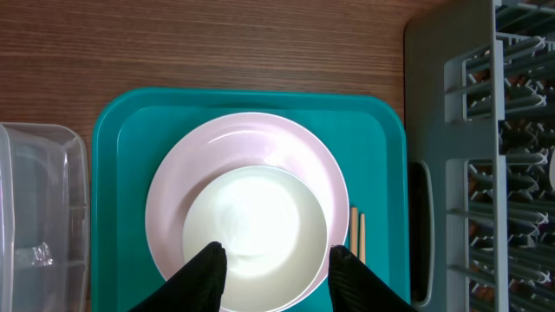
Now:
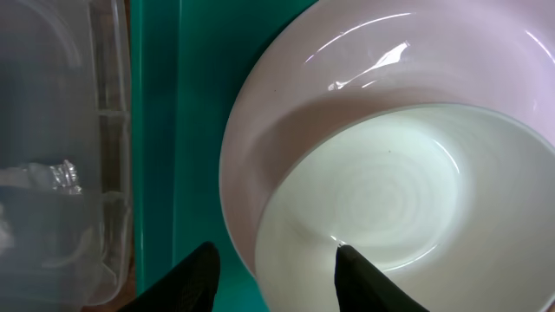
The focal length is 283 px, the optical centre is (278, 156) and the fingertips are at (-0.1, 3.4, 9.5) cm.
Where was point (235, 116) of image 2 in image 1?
[154, 198]
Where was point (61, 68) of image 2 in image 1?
[46, 186]
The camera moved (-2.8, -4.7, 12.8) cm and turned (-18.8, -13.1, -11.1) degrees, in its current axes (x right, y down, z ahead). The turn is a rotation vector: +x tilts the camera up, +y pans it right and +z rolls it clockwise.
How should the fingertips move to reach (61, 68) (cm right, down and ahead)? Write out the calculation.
Match in image 1: (46, 186)
Lens distortion: small
Corrected for the turn = (46, 186) rotated by (18.8, 13.1, 11.1) degrees = (139, 59)
Shift in x = 139 - 61 = 78 px
Pixels from centre = 139 - 278 = -139 px
Depth = (focal length × move right - pixels from centre × move ahead) / shift = (283 × (-2.8) - (-139) × 12.8) / 78 = (-792.4 - (-1779.2)) / 78 = 986.8 / 78 = 12.7 cm
Right of the camera ≈ -9.9 cm
Down from the camera ≈ -4.0 cm
Offset = (right, down, depth) - fingertips = (-9.9, -4.0, 12.7) - (-0.1, 3.4, 9.5) = (-9.8, -7.4, 3.2) cm
Between the fingers? no
